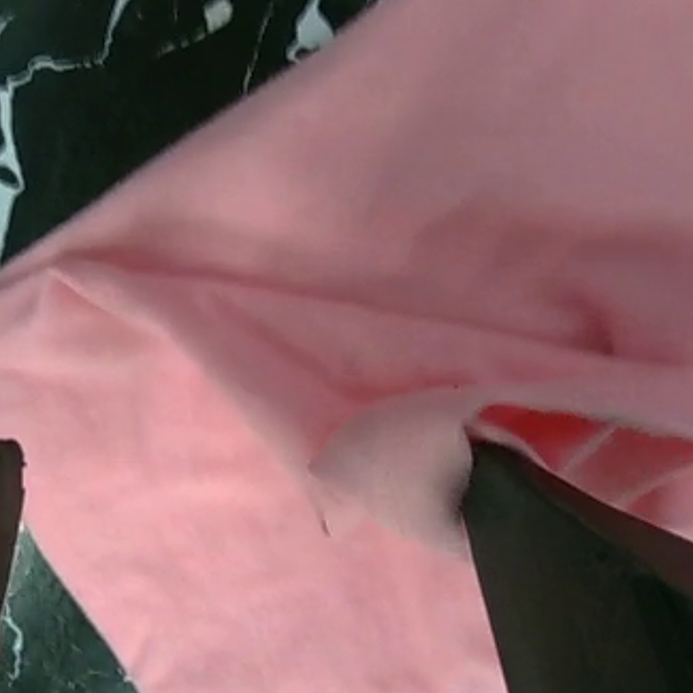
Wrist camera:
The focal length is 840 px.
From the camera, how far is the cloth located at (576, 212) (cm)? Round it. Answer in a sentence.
That's 16 cm.

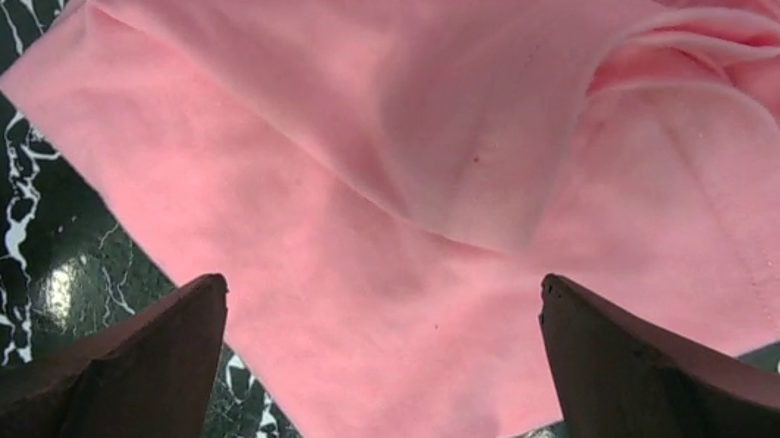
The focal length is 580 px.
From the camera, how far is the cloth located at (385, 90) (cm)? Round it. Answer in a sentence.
That's 17 cm.

